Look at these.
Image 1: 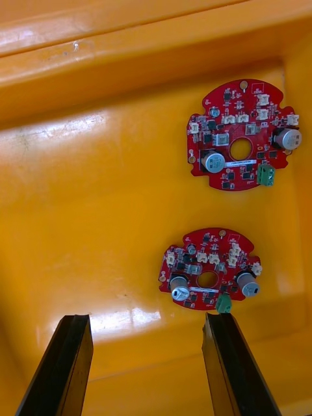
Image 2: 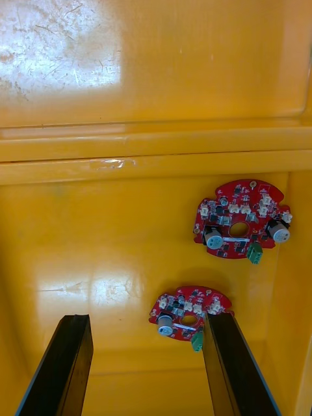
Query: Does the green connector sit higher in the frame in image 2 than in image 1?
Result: no
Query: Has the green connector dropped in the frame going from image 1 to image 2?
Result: yes
